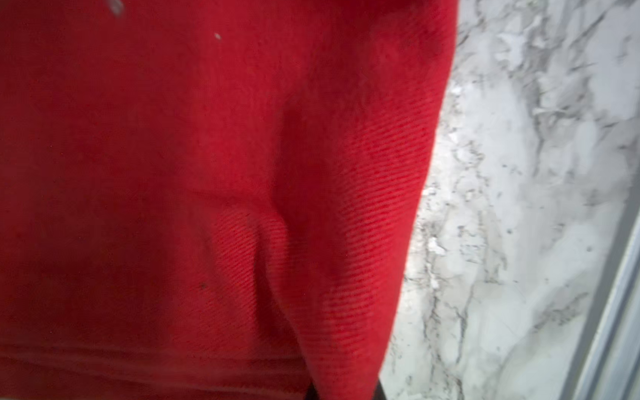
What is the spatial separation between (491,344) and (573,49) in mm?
158

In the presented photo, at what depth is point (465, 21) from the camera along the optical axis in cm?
12.1

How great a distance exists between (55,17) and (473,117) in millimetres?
171

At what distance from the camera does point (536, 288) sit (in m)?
0.138

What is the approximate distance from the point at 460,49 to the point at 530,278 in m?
0.125

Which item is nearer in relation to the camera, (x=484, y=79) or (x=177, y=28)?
(x=177, y=28)

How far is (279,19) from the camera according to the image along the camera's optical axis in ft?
0.308

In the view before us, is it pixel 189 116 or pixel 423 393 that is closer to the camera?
pixel 189 116

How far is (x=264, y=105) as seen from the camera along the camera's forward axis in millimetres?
98

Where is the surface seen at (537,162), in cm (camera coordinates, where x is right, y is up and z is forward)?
(11.8, 1.9, 13.0)

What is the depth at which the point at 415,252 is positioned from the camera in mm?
132

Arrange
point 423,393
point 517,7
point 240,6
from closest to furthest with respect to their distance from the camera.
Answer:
1. point 240,6
2. point 517,7
3. point 423,393

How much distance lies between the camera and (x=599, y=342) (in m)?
0.144

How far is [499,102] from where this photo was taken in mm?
126

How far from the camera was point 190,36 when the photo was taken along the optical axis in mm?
96

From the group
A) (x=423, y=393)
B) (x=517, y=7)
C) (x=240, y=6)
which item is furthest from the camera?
(x=423, y=393)

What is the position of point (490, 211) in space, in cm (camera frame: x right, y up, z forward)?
(9.4, -0.6, 13.2)

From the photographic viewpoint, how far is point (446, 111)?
0.125 m

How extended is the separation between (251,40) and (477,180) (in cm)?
12.1

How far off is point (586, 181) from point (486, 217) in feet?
0.205

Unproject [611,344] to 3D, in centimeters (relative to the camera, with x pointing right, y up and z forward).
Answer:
(19.0, -8.8, 14.5)

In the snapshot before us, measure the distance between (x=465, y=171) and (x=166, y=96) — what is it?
136 mm

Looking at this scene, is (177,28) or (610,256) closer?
(177,28)
